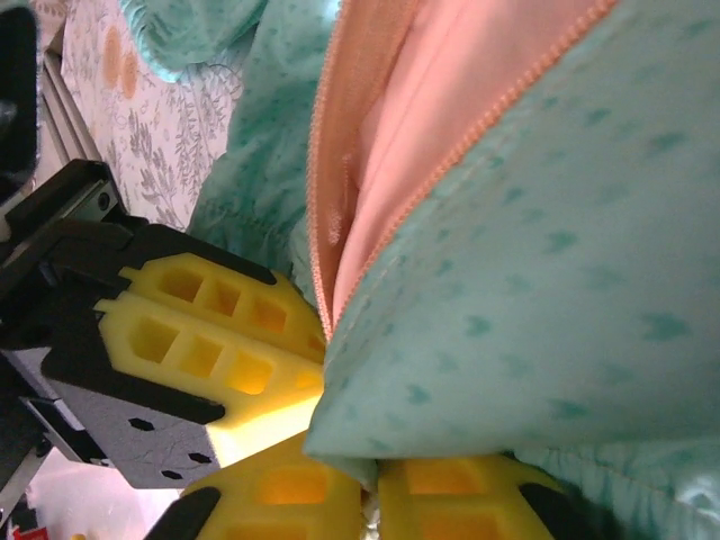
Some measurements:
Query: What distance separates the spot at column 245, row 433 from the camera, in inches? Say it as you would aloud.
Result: four inches
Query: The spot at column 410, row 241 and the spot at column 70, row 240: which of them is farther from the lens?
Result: the spot at column 70, row 240
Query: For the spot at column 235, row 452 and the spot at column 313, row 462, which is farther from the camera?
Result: the spot at column 235, row 452
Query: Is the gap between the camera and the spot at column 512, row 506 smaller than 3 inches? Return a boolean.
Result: true
